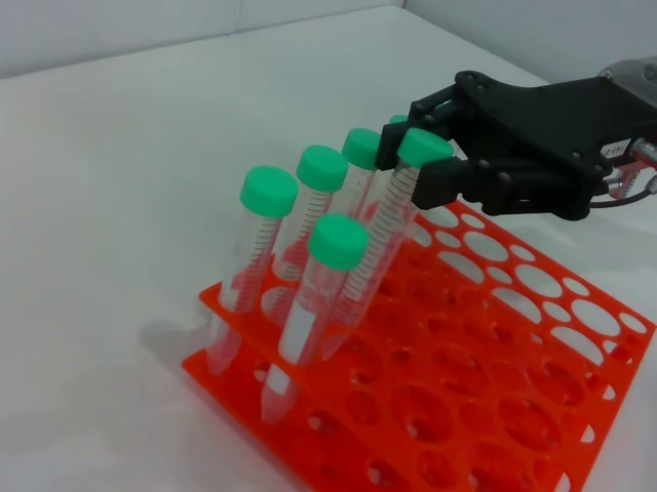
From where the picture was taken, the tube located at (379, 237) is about 29 cm away.
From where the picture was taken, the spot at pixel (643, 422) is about 37 cm away.
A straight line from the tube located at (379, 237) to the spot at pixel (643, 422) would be 21 cm long.
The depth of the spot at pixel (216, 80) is 55 cm.
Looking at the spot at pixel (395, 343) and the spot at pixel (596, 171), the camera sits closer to the spot at pixel (596, 171).
